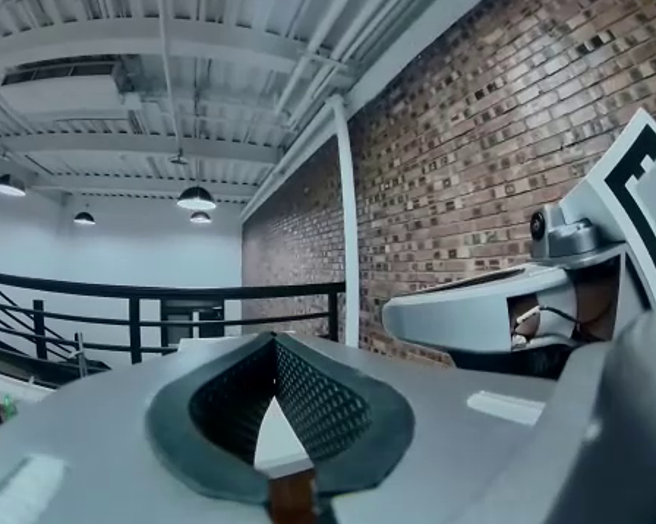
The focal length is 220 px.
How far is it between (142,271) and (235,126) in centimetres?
480.1

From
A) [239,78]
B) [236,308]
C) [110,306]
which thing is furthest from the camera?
[236,308]

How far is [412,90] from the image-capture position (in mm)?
1180

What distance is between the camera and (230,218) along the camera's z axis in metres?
5.992

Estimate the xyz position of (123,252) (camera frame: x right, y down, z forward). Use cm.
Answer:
(-533.9, -6.7, 433.0)

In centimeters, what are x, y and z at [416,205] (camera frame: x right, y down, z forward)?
(54.2, -32.5, 131.1)

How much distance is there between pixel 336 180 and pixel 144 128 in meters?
2.789

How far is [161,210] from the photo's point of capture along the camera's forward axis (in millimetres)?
4876

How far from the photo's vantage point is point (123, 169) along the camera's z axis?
301.6 cm

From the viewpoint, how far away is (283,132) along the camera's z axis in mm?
2815

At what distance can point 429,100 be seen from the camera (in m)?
1.098

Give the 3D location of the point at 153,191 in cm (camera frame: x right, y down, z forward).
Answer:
(-387.1, -152.0, 378.0)

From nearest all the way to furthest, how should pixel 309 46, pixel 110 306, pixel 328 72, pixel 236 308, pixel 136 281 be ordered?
1. pixel 309 46
2. pixel 328 72
3. pixel 110 306
4. pixel 136 281
5. pixel 236 308

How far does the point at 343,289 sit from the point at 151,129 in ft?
10.776

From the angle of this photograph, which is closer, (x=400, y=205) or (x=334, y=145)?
(x=400, y=205)

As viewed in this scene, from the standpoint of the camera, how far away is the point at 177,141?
200.7cm

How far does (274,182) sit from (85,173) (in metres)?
4.391

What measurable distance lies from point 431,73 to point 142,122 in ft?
10.842

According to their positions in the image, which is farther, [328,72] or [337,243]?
[337,243]

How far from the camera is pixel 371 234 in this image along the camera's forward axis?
65.63 inches

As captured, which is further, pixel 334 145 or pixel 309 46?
pixel 334 145

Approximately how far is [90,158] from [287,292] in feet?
15.117

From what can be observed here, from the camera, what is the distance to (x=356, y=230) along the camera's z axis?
1617mm
